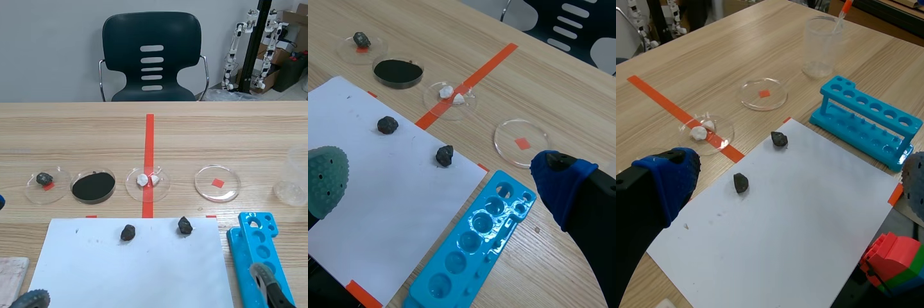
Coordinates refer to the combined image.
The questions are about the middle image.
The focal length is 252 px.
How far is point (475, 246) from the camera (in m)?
0.228
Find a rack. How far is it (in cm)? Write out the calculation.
Position in the image: (476, 240)
Endpoints: (449, 235), (492, 267)
Apparent span = sqrt((492 - 449)^2 + (267 - 235)^2) = 54 px
Real span: about 4.9 cm
Distance = focal length * real span / apparent span = 252 * 4.9 / 54 = 22.9 cm
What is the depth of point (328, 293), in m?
0.256
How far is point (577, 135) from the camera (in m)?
0.425
